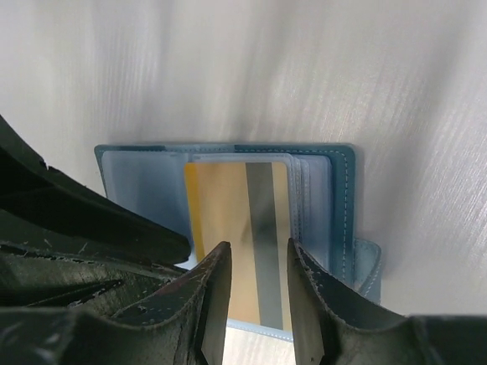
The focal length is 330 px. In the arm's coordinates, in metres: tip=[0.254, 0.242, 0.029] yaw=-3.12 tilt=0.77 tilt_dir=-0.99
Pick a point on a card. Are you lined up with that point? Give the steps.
Card: at (237, 198)
Where the gripper would land if lowered straight down: (269, 241)
Error right in the image ≈ -0.016 m
Error up in the image ≈ 0.019 m
Image right, in the arm's axes = (cos(yaw), sin(yaw)) = (cos(-3.12), sin(-3.12)) = (-1.000, -0.022)
Image up, in the arm's axes = (-sin(yaw), cos(yaw)) = (0.022, -1.000)
Move = error right × image right + error up × image up = -0.016 × (-1.000, -0.022) + 0.019 × (0.022, -1.000) = (0.016, -0.019) m
New position = tip + move = (0.254, 0.242) + (0.016, -0.019) = (0.270, 0.223) m
Length of the move = √(0.016² + (-0.019)²) = 0.025 m
Lined up (within 0.02 m)? 0.025 ≥ 0.02, so no
